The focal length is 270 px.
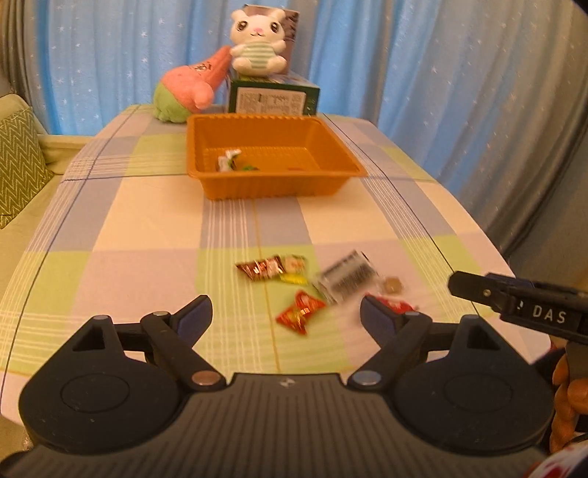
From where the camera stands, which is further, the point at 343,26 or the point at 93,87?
the point at 93,87

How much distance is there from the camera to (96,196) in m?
0.36

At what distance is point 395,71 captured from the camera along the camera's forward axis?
2.538 feet

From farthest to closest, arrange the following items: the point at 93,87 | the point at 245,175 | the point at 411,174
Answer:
the point at 93,87 > the point at 411,174 > the point at 245,175

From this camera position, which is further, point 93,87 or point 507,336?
point 93,87

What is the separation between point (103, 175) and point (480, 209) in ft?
4.57

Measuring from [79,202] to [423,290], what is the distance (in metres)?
0.53

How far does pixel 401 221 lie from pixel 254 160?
28.4 cm

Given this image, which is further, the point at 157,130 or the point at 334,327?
the point at 157,130

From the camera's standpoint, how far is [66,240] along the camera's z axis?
0.936ft

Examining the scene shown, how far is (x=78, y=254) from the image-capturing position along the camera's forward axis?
0.902 ft

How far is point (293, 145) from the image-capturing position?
1.806 ft

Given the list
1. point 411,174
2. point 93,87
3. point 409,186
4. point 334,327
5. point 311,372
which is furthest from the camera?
point 93,87

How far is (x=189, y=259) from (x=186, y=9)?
2.851ft

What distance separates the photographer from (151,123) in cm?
57.7

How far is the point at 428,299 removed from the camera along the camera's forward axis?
321 millimetres

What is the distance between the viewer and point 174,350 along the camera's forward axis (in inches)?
2.78

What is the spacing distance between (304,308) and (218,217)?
183 mm

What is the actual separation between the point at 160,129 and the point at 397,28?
799 mm

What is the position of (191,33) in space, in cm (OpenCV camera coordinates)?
(-32.8, -68.6, 72.3)

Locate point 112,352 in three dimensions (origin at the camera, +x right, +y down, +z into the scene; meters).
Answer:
(-0.050, 0.035, 0.062)

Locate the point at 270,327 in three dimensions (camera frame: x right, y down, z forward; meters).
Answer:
(-0.017, 0.095, 0.265)

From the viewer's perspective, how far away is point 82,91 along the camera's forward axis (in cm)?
83.8
